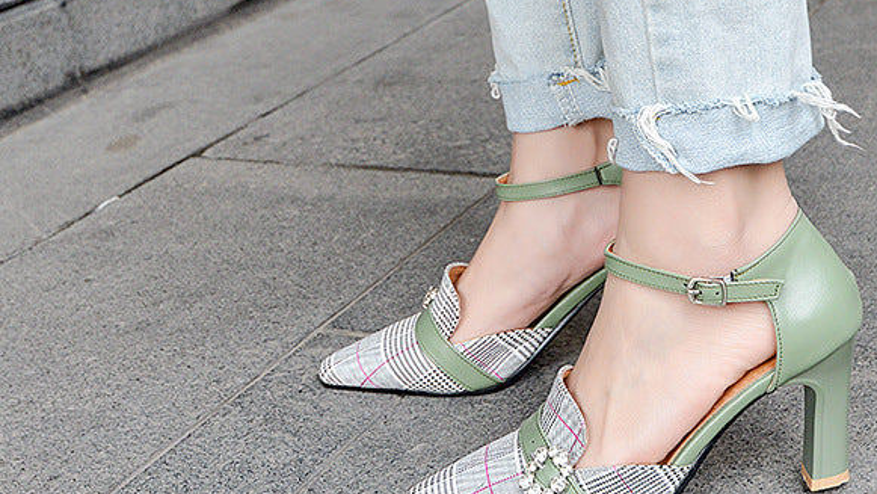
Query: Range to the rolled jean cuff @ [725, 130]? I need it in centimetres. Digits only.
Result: 121
